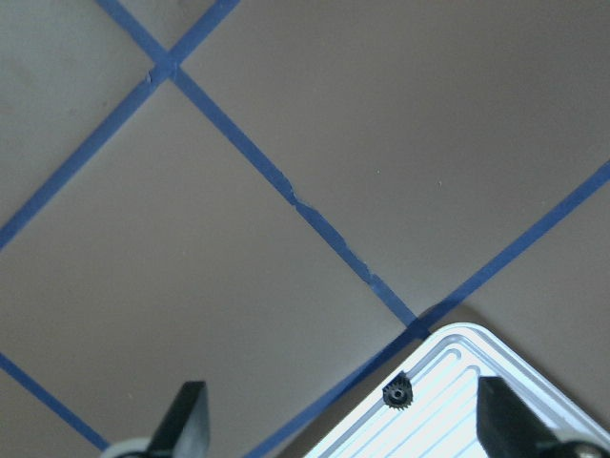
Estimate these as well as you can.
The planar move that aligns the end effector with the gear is 0.052 metres right and 0.076 metres down.
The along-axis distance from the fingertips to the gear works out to 0.151 metres.
